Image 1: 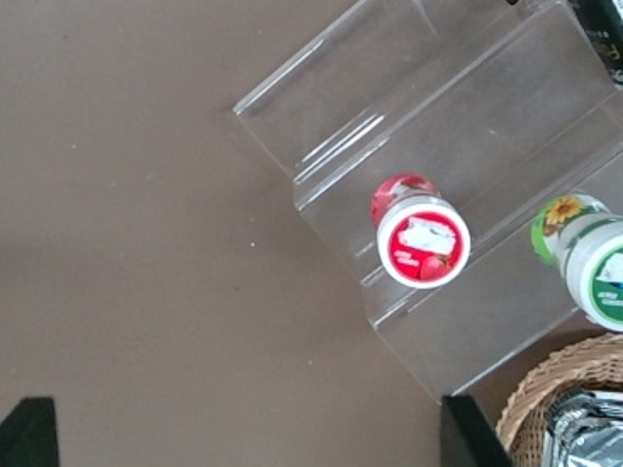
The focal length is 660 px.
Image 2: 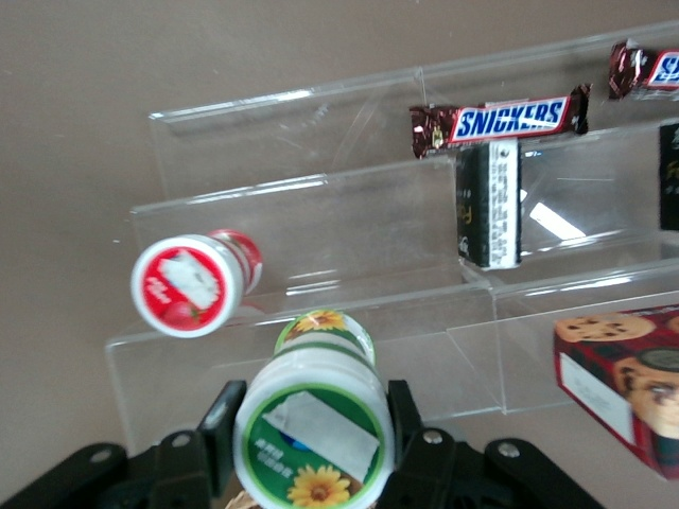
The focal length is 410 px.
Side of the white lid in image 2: left.
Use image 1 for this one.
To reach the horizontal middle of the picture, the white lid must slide left.
